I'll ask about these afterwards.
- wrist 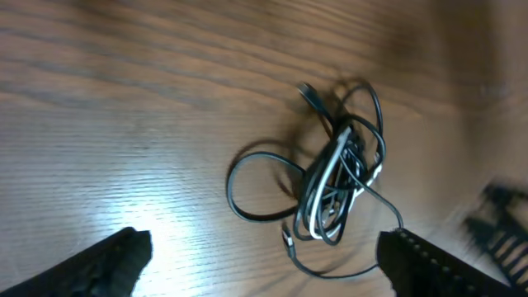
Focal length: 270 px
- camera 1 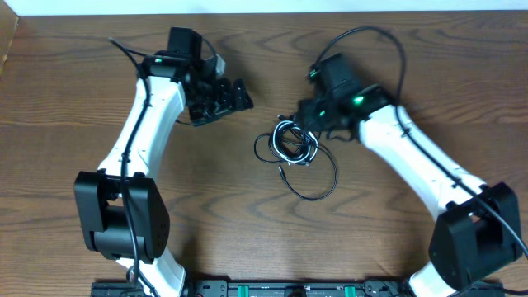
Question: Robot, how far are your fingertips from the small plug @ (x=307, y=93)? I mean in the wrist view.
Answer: 17.4 centimeters.

